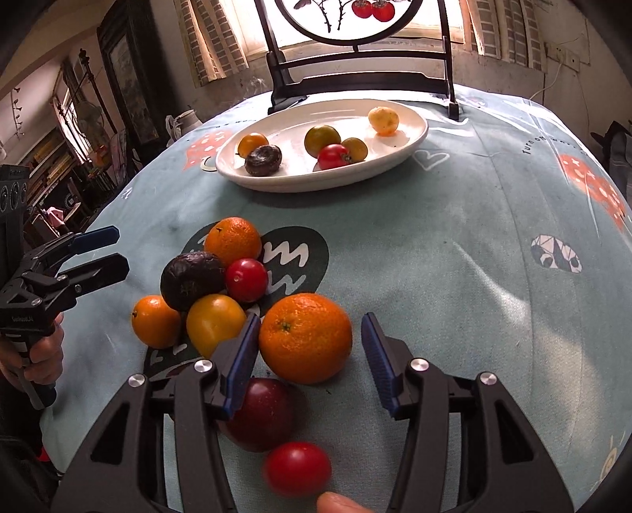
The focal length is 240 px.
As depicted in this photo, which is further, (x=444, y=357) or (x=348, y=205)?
(x=348, y=205)

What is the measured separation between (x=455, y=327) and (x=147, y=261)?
27.6 centimetres

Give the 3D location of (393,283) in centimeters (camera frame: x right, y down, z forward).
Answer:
(4.9, 1.6, 14.1)

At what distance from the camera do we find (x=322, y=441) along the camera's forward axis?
9.4cm

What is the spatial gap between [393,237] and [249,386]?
0.13 m

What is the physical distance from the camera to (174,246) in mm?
220

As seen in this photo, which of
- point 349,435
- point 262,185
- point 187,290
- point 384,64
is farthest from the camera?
point 384,64

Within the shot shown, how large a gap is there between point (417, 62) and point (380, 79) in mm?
636

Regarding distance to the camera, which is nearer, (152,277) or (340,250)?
(340,250)

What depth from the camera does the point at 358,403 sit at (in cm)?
10.3

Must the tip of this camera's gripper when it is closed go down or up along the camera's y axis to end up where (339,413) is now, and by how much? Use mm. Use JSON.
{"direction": "down", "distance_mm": 41}

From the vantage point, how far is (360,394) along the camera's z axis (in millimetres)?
107

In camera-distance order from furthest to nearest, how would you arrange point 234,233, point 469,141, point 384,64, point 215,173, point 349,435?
point 384,64, point 215,173, point 469,141, point 234,233, point 349,435

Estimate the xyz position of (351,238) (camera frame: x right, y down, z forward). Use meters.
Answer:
(0.028, -0.013, 0.174)

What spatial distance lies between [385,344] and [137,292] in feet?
0.74

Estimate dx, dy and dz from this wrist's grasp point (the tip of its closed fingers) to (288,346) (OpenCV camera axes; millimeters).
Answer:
(-11, 2, -30)

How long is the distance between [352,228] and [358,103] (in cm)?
25.8

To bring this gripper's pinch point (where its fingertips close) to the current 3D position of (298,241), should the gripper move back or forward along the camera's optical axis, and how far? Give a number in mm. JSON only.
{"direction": "forward", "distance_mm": 53}

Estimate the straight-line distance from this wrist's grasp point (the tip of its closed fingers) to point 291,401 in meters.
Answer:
0.04

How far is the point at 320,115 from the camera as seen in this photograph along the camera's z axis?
0.34m

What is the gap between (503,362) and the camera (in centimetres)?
8.9

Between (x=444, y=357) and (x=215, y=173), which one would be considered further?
(x=215, y=173)

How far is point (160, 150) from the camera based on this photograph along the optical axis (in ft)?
4.36

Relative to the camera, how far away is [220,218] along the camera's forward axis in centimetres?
22.8

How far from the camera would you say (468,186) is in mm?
180

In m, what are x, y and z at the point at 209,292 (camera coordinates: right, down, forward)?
(-0.060, 0.020, 0.130)

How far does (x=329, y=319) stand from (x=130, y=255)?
0.863 feet
